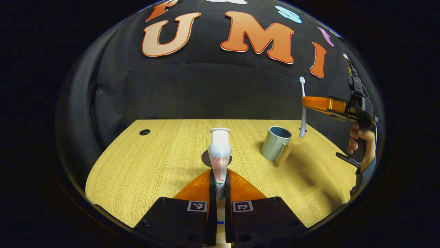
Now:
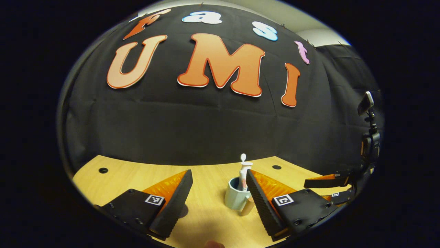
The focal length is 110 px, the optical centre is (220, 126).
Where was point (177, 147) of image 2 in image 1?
[220, 102]
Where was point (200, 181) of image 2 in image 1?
[239, 132]
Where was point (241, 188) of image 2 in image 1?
[281, 135]
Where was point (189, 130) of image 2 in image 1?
[232, 88]
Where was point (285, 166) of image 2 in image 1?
[309, 132]
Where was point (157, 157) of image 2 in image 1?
[200, 112]
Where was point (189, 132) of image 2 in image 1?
[232, 89]
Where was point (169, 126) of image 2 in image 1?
[214, 84]
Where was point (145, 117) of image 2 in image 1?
[191, 77]
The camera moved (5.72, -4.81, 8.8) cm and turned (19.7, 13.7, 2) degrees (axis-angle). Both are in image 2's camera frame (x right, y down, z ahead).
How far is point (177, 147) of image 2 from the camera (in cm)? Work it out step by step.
In image 1: (220, 102)
Lens distortion: too large to triangulate
Depth by eye ≈ 44.6 cm
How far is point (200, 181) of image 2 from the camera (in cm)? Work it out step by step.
In image 1: (239, 132)
Lens distortion: too large to triangulate
Depth by eye ≈ 39.9 cm
